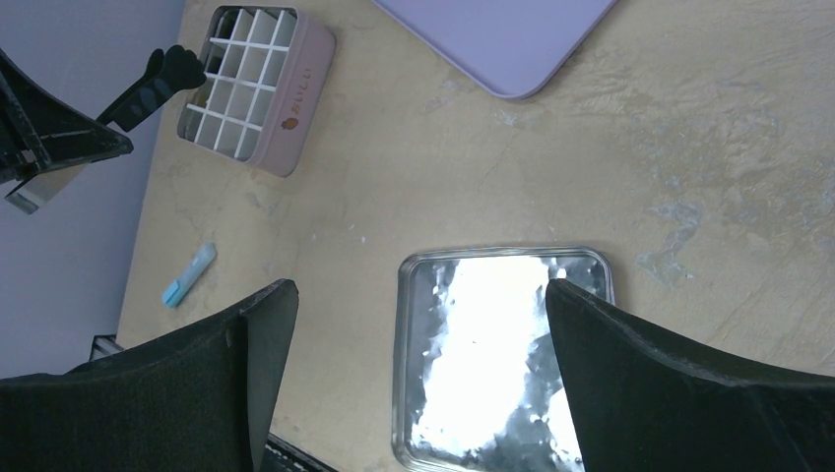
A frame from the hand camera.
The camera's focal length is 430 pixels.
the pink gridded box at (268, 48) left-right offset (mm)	177 left
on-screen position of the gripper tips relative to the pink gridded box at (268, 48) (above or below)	below
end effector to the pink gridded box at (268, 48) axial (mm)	393
